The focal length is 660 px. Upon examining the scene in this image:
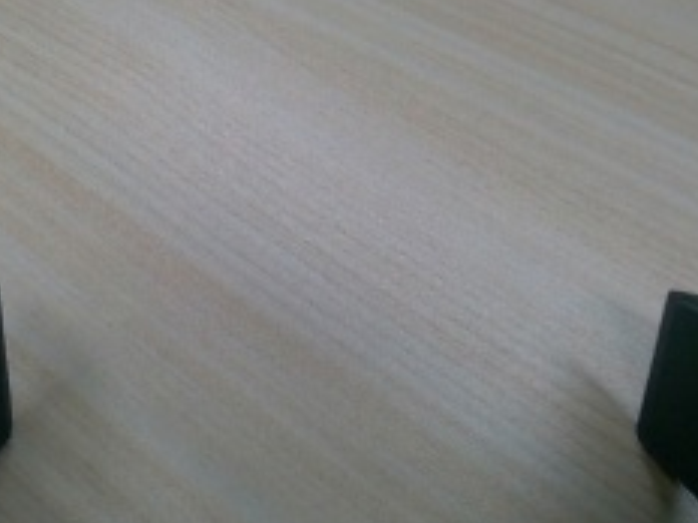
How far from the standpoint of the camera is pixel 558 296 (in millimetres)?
112

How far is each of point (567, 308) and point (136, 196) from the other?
0.074 meters

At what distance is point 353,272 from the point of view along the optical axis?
0.109m

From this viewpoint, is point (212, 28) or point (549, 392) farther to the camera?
point (212, 28)

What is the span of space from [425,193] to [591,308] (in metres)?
0.033

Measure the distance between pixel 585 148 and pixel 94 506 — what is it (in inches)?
4.07

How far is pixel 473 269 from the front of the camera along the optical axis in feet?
0.369

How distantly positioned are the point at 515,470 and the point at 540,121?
0.065 m

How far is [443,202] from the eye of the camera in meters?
0.117

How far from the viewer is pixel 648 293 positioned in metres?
0.115

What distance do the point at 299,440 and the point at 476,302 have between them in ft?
0.120

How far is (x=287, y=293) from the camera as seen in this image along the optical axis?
0.347 ft

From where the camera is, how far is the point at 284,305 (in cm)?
10.5

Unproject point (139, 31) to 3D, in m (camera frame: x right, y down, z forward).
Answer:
(-0.042, -0.047, 0.127)

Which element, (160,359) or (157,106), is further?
(157,106)

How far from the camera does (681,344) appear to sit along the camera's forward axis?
0.084 meters

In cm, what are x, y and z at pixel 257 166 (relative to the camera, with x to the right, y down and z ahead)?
(-1.7, -1.7, 11.6)

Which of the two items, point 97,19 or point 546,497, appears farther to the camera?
point 97,19

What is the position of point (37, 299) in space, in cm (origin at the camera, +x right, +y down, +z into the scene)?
(-5.0, 0.6, 9.9)

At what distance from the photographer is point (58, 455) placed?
89mm
